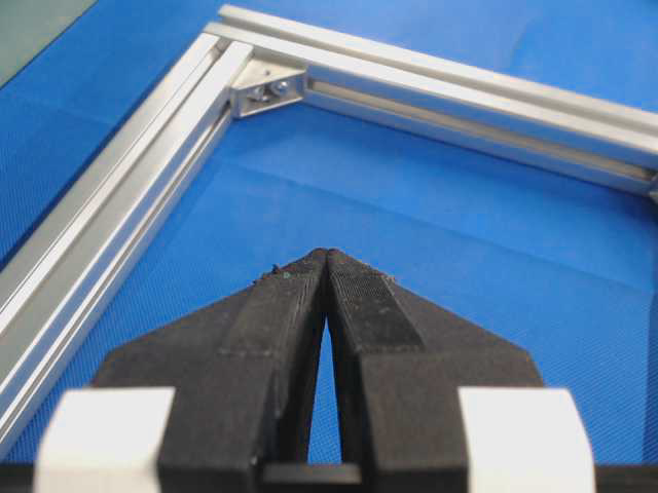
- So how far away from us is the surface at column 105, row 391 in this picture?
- about 6.9 centimetres
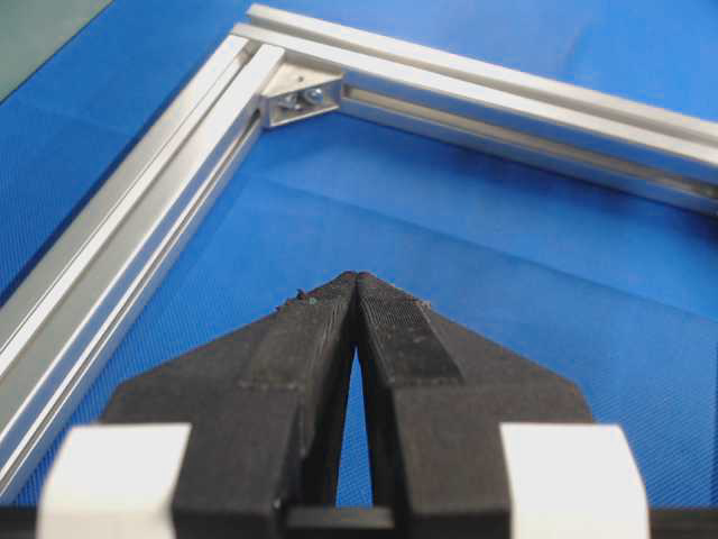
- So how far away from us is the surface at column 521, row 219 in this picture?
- about 30.0 centimetres
